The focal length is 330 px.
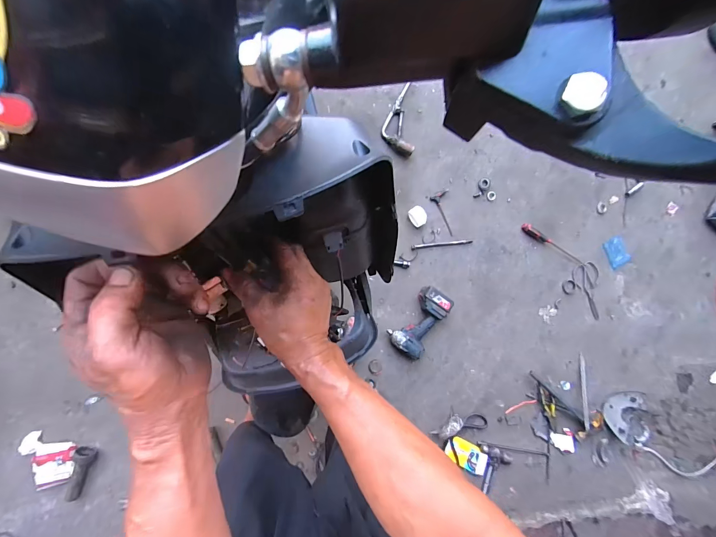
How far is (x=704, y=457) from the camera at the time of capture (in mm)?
1299

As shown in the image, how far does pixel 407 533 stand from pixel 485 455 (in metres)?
1.095

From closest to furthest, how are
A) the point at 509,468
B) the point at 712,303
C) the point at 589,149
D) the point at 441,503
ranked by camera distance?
1. the point at 589,149
2. the point at 441,503
3. the point at 509,468
4. the point at 712,303

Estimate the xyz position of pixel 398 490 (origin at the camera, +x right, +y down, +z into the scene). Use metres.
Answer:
(0.033, 0.185, 0.277)

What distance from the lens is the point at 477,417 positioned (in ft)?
4.027

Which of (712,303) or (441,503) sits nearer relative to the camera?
(441,503)

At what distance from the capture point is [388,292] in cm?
118.8

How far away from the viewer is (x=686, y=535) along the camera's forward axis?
124.5 cm

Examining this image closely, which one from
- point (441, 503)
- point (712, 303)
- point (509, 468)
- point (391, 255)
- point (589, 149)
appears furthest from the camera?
point (712, 303)

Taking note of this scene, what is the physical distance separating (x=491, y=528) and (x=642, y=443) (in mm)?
1542

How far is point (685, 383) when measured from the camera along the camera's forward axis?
4.441 ft

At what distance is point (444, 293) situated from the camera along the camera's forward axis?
1.202 m

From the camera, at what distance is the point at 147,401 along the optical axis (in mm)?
209

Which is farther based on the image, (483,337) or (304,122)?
(483,337)

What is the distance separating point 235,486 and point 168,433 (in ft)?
1.423

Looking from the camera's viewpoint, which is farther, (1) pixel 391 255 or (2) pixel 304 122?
(1) pixel 391 255

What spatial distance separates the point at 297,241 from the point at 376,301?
2.827ft

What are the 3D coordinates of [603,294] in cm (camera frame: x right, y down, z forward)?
(96.7, 10.3, 132.0)

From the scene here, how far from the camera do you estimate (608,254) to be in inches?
52.76

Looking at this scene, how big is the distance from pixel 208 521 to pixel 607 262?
1.554 meters

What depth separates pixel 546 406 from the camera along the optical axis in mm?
1245

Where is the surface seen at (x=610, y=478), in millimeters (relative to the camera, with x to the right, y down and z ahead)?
(938, 780, 1250)

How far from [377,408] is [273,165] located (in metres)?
0.235
